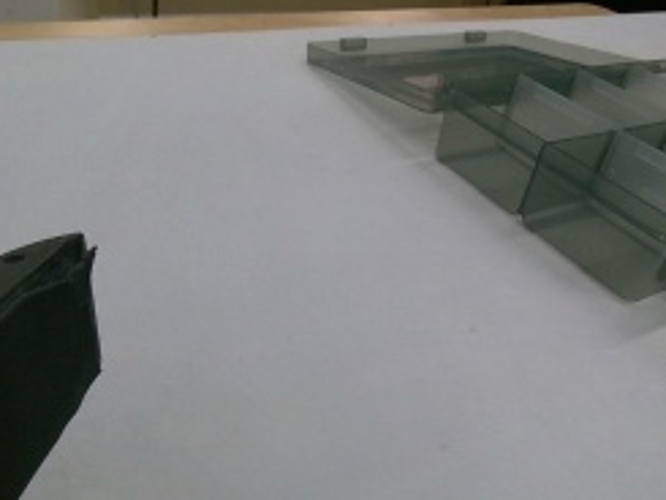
| measured depth of the box at pixel (621, 148) (centimetres) | 27.1 |
| lens-to-surface at (634, 335) distance (centimetres) | 22.1 |
| the surface at (612, 96) distance from viewpoint (centimetres) | 32.1 |
| nearer item, the surface at (221, 474) vs the surface at (555, 267) | surface at (221, 474) |
